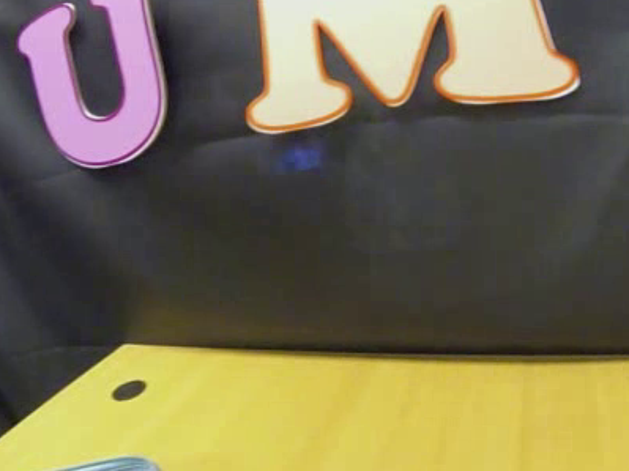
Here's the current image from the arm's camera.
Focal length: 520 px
1. Determine the additional camera distance of the surface at 253,426 over the surface at 492,460. In inches, please.
Close to 4.9 inches.
2. I need to know which of the surface at 205,460 and the surface at 413,468 is farther from the camera.
The surface at 205,460 is farther.
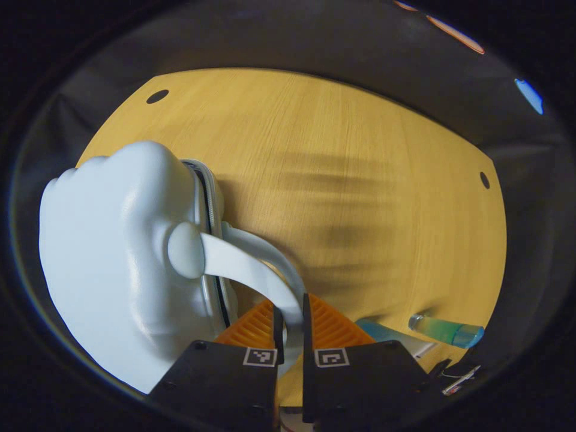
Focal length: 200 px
3. I need to know which of the surface at 309,103 and the surface at 248,185 is farther from the camera.
The surface at 309,103 is farther.
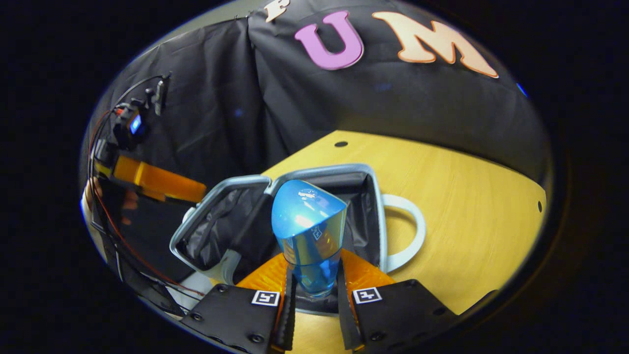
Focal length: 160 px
4. I need to know which of the surface at 201,118 and the surface at 379,73 is farther from the camera.
The surface at 201,118 is farther.
